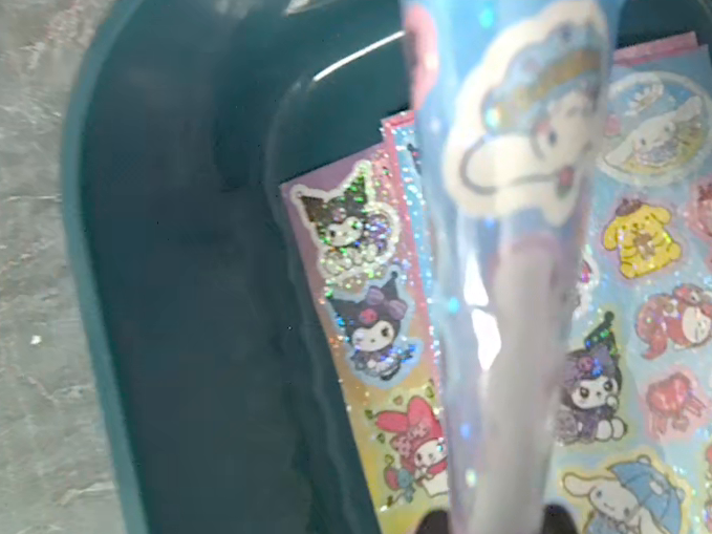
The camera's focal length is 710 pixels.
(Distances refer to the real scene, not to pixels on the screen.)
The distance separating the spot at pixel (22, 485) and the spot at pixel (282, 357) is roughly 11.5 cm.
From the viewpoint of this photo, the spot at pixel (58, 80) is 25.0 cm away.
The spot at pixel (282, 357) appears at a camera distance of 20.1 cm.
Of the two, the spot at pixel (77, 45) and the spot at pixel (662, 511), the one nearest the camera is the spot at pixel (662, 511).
